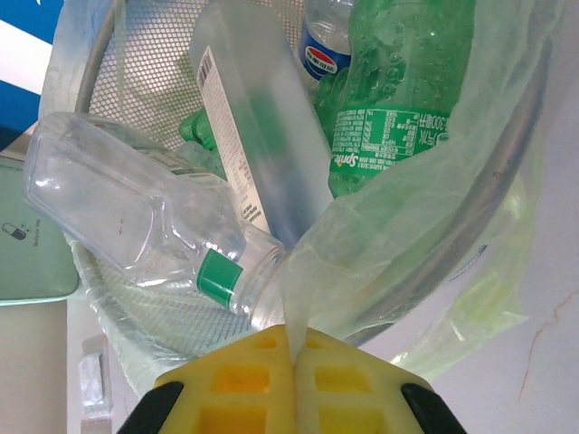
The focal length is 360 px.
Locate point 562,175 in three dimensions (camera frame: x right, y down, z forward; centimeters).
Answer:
(24.7, -3.7, 31.6)

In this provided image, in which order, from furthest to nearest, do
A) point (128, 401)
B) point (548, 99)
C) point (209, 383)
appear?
point (128, 401), point (548, 99), point (209, 383)

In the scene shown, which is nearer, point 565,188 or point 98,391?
point 565,188

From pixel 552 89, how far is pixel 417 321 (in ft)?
0.845

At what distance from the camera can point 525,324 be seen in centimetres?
31.6

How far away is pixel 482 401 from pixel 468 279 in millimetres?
111

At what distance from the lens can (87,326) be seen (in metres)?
0.697

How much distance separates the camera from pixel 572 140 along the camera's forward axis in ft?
1.038

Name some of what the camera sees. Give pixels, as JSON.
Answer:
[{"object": "green bottle", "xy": [398, 63]}]

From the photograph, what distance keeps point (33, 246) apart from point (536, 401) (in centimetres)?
78.7

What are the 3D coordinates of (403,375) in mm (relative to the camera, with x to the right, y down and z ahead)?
(22, 30, 66)

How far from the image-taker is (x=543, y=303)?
31.1 cm

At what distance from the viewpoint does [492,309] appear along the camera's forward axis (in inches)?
13.01

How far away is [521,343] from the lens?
0.315 metres

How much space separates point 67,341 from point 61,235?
0.821 ft

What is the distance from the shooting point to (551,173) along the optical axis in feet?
1.054

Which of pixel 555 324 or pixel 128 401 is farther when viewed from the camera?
pixel 128 401

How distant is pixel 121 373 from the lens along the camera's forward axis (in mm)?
617
